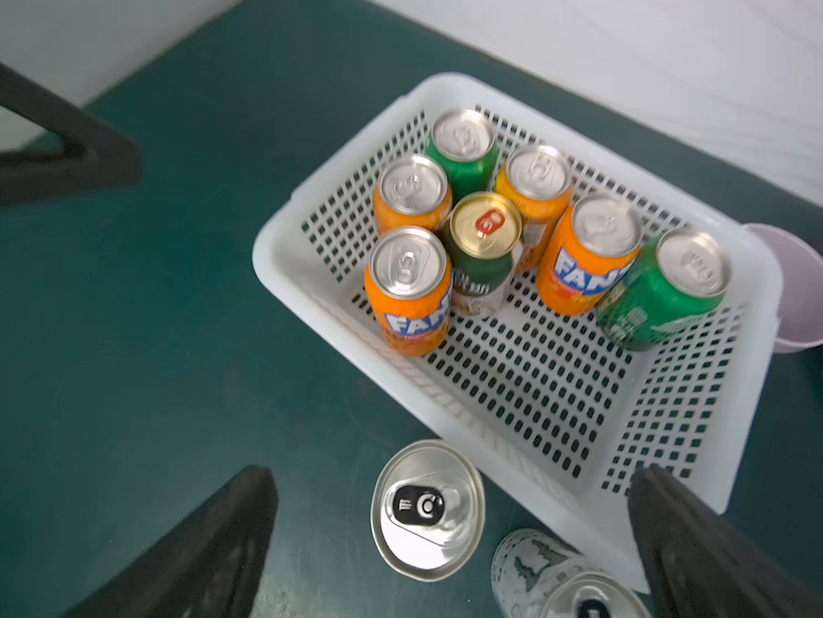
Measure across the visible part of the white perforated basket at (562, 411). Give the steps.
Actual size ≈ 35.4 cm
Edge pixels: (356, 135), (740, 456)
Apparent size = √((740 - 356)² + (456 - 135)²) = 500 px
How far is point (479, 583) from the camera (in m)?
0.285
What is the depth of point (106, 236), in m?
0.400
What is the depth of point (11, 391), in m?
0.327
